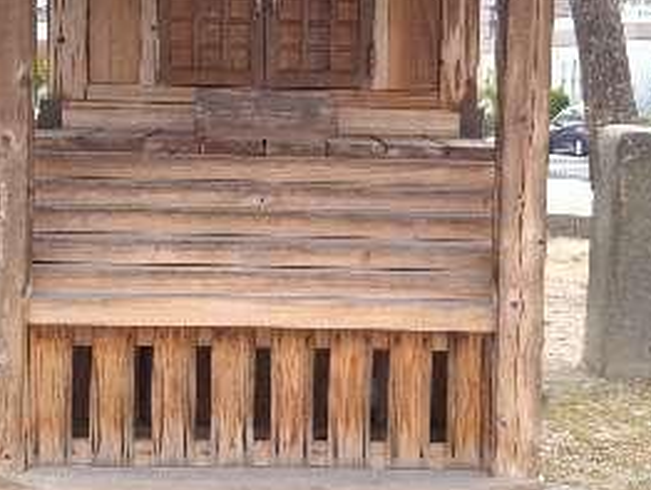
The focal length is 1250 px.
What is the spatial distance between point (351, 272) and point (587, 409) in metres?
5.14

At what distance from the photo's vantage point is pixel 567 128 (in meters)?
40.3

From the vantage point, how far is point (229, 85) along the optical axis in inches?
211

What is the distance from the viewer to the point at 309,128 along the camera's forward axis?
5136 millimetres

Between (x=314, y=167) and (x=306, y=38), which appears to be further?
(x=306, y=38)

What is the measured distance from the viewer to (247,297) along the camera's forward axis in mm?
4210

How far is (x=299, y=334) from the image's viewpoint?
4.38 metres

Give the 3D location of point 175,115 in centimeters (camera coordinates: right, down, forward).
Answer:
(-66, -56, 541)

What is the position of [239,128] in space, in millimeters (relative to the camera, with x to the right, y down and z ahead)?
(-349, -475, 5050)

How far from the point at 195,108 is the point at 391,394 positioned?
159cm

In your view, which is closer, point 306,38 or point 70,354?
point 70,354

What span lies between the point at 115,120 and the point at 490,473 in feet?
7.40

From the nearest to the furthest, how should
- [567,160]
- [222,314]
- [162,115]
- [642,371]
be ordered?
1. [222,314]
2. [162,115]
3. [642,371]
4. [567,160]

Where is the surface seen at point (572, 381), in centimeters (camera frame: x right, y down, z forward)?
(188, 103, 977)

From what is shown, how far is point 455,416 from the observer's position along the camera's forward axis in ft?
14.5

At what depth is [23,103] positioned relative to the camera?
4.02 metres

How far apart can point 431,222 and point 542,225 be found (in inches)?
17.3

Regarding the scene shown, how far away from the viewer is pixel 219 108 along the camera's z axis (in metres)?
5.11

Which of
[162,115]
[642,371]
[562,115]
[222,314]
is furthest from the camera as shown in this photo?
[562,115]

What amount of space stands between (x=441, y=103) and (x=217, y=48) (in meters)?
1.01

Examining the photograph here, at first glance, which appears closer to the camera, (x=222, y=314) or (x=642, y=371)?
(x=222, y=314)

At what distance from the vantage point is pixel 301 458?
14.5 feet

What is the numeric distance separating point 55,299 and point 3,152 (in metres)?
0.52
